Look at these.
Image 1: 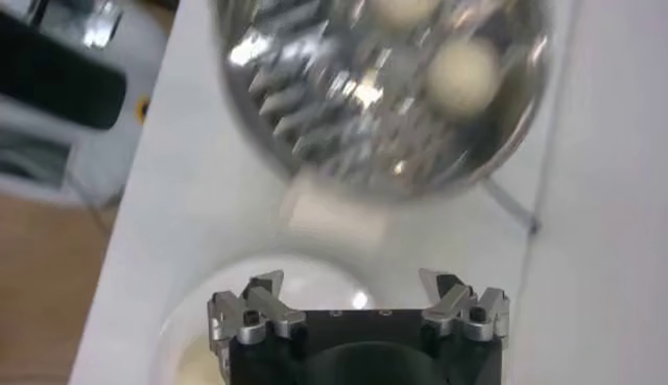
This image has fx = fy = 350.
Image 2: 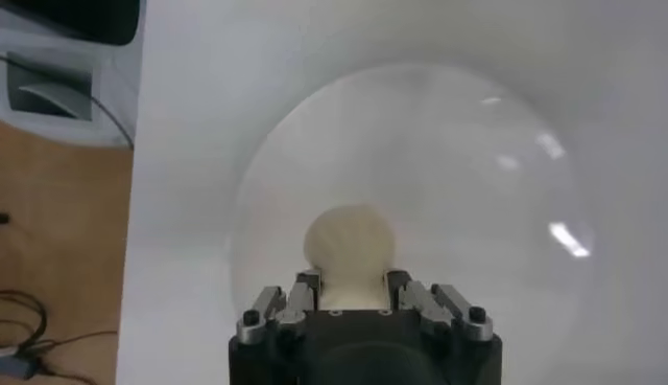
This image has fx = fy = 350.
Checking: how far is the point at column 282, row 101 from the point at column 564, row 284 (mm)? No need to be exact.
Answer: 304
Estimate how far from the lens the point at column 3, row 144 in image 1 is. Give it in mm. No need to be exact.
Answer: 857
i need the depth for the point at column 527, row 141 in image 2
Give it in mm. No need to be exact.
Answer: 291
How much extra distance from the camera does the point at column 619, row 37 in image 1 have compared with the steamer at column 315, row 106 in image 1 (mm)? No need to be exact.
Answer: 222
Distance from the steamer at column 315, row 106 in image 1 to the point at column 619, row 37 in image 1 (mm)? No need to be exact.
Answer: 561
